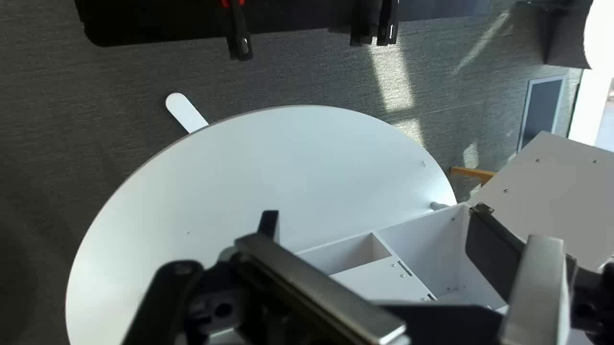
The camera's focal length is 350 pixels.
Guess how far the round white table @ 297,157 is from the lens. (in centimeters)
74 centimeters
What's the distance to the spot at 426,50 from the camera position (centimeters)?
151 centimeters
Which has the larger depth value, the spot at 397,243 or the spot at 476,158?
the spot at 476,158
Tell me the distance from the viewpoint to the spot at 192,214. (in centimeters)
72 centimeters
What's the distance to the spot at 560,190 from the camera position (centimeters)?
72 centimeters
Please determine how far apart the spot at 594,256 and the round white table @ 297,157 are. (in centimeters)
57 centimeters
I'd like the distance from the camera to the spot at 309,194. (in centimeters)
78 centimeters
